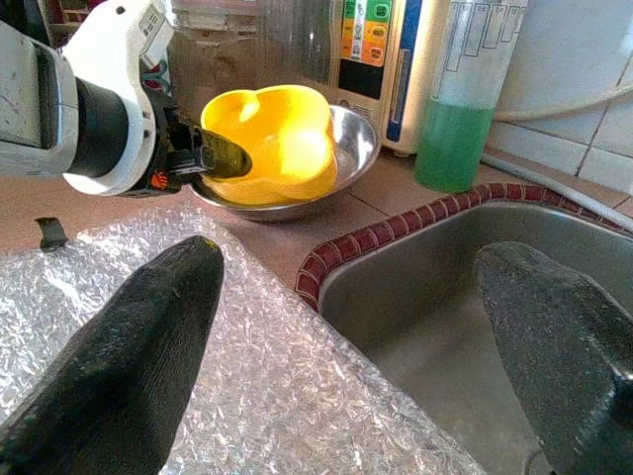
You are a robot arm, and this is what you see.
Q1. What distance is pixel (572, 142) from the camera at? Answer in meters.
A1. It's about 0.449 metres away.

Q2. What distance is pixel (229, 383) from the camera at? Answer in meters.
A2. It's about 0.163 metres away.

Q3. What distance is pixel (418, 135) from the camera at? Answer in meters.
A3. It's about 0.399 metres away.

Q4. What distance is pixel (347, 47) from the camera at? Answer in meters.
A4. It's about 0.434 metres away.

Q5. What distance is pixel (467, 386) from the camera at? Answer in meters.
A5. It's about 0.383 metres away.

